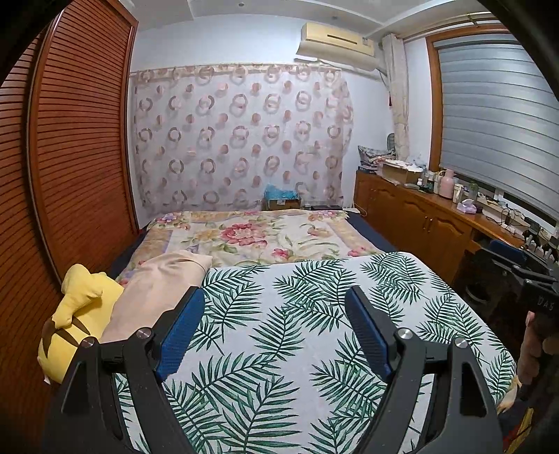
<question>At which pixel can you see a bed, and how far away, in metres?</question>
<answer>(349, 241), 1.16 metres</answer>
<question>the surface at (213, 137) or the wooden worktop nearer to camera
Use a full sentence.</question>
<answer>Out of the surface at (213, 137) and the wooden worktop, closest to the camera is the wooden worktop.</answer>
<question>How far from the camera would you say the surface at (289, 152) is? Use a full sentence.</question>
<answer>From the lens, the surface at (289, 152) is about 2.02 metres away.</answer>
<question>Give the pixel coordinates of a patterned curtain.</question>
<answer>(241, 140)</answer>
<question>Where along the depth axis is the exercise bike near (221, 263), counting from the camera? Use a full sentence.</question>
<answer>I don't see an exercise bike.</answer>
